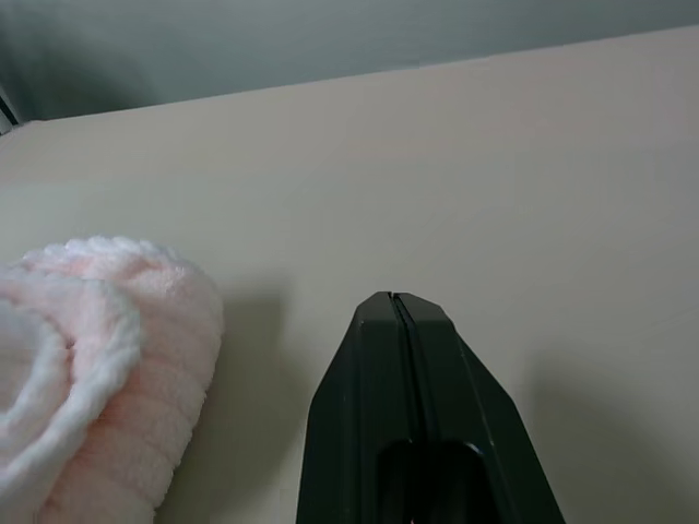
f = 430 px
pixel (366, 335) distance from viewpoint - 3 inches
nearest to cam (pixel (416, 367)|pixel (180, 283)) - Pixel (416, 367)
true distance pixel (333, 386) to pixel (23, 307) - 4 inches
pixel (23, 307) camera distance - 5 inches
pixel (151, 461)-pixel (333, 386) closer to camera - Pixel (333, 386)
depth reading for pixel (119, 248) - 6 inches
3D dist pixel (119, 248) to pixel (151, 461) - 3 inches
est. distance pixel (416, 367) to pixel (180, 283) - 4 inches
